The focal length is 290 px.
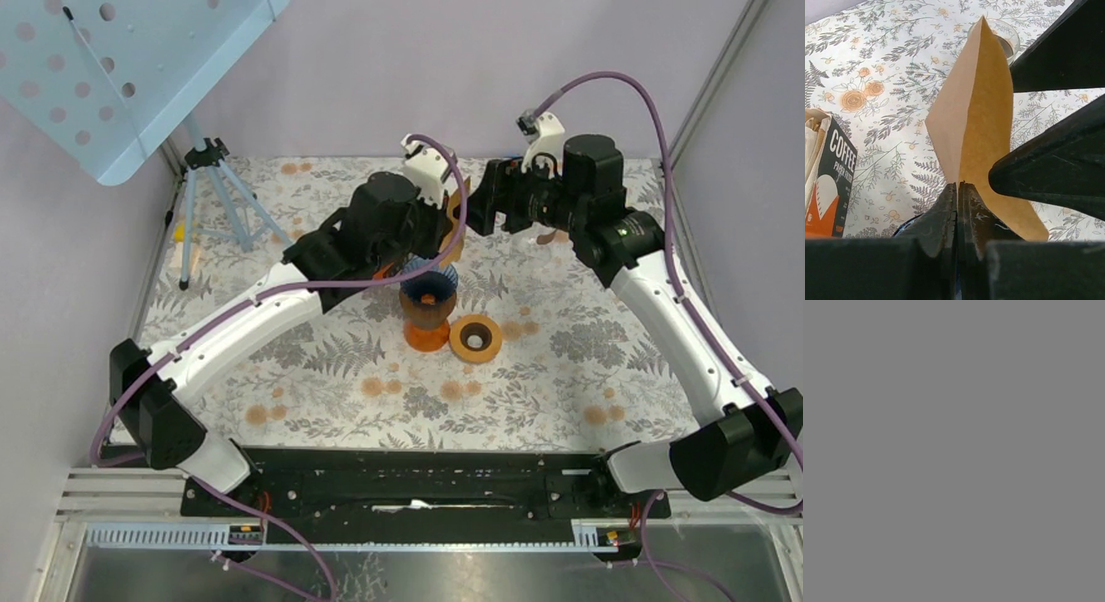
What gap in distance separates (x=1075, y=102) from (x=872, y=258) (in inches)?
21.77

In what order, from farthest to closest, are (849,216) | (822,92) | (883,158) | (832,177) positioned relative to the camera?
1. (822,92)
2. (883,158)
3. (849,216)
4. (832,177)

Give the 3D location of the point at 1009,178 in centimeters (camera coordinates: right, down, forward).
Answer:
(2.0, 1.0, 10.3)

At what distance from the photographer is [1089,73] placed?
0.146m

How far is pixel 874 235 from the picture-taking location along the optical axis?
420 mm

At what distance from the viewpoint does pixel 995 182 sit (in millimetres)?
108

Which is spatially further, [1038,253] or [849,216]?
[849,216]

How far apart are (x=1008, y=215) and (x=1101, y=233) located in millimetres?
378

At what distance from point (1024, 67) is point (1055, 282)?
0.138 m

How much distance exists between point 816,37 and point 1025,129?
406 mm

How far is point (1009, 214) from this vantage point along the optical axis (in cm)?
14.3

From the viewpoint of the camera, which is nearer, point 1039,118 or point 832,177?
point 832,177

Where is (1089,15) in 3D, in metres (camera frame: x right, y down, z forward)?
(0.060, -0.060, 0.127)

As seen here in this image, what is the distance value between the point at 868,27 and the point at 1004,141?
19.59 inches

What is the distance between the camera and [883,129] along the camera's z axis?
478mm

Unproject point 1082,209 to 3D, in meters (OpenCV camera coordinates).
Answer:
(0.045, 0.021, 0.100)

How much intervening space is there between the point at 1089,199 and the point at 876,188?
1.259ft

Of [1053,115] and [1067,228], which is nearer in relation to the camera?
[1067,228]

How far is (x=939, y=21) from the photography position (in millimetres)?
565

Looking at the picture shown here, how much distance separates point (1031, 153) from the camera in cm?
9.4

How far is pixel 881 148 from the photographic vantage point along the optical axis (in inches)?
18.33

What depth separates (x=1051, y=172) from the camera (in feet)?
0.313

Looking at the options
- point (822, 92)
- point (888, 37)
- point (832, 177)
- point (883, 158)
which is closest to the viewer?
point (832, 177)
